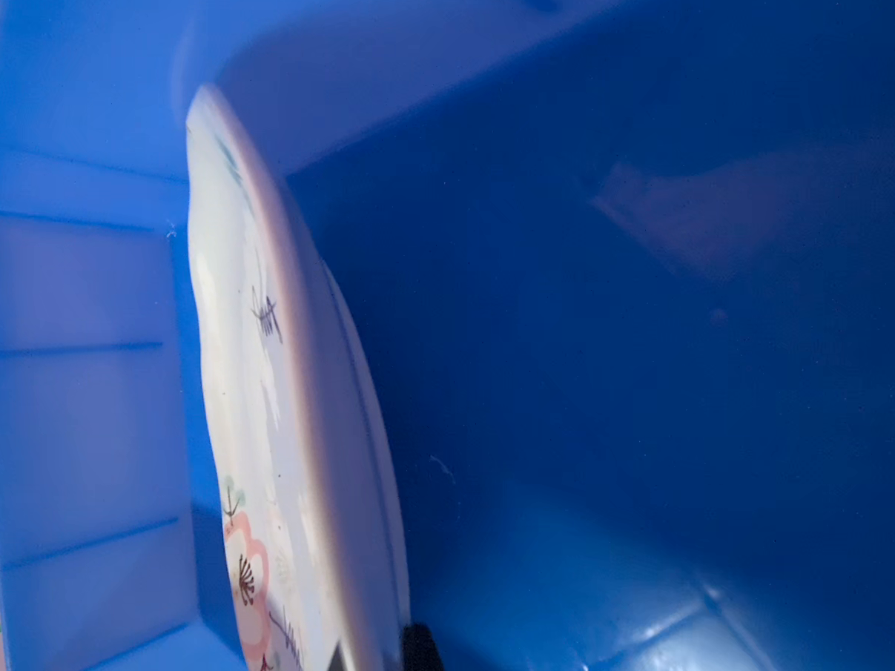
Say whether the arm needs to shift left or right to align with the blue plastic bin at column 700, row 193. right
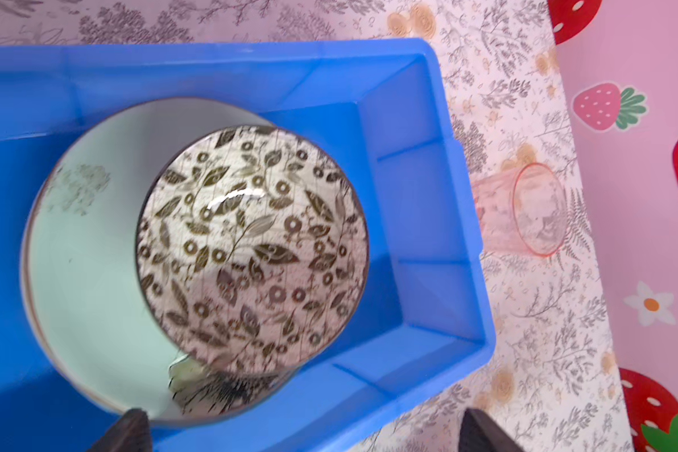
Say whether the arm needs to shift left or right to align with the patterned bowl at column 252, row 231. left
